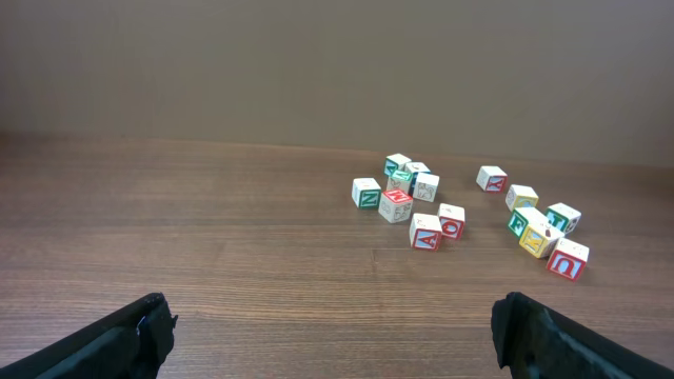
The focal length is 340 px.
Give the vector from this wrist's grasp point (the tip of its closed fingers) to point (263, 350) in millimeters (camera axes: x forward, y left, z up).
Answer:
(172, 57, -92)

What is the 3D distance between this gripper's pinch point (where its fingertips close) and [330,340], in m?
0.205

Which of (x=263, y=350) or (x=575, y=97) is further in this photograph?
(x=575, y=97)

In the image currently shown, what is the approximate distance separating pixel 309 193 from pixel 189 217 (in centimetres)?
15.8

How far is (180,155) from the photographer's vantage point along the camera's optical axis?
0.548 meters

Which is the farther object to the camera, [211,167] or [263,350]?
[211,167]

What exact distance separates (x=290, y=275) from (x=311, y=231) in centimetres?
7.6

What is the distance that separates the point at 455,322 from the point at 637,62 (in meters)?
0.581

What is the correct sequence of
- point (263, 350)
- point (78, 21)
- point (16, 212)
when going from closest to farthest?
1. point (263, 350)
2. point (16, 212)
3. point (78, 21)

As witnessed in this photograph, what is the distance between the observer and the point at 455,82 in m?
0.575

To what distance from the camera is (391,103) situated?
59.1 centimetres

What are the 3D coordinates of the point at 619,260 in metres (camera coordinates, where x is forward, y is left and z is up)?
(0.401, -0.334, -0.084)

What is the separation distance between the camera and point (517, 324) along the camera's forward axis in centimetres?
8.7

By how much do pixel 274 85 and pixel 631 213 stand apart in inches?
22.95

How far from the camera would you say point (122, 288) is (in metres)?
0.307

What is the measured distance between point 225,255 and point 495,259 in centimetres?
29.6

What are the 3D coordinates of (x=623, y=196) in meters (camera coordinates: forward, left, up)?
(0.548, -0.463, -0.010)

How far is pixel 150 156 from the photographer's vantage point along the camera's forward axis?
536mm

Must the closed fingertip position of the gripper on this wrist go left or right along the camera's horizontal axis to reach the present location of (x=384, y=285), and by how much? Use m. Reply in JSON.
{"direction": "right", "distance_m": 0.047}

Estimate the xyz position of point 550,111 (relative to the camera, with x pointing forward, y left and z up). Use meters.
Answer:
(0.608, -0.380, 0.142)

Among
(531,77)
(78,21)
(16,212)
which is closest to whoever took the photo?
(16,212)

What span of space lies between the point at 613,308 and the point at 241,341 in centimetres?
35.4

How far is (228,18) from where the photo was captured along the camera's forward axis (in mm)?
512

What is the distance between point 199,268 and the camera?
0.337m

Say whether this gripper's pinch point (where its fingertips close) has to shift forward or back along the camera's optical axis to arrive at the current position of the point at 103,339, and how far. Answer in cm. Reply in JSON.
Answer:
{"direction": "back", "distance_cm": 2.7}

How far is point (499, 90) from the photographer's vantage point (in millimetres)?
585
